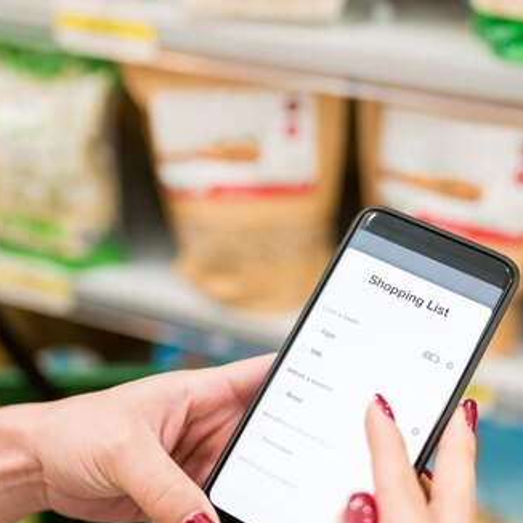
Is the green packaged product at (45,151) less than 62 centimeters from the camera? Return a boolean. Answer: False
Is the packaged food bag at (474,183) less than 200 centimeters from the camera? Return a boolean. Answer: True
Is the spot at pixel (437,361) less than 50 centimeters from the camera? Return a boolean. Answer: False
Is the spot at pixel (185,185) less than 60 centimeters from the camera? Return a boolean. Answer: False
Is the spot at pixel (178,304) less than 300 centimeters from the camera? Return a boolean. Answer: True
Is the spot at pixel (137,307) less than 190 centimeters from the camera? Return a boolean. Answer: True
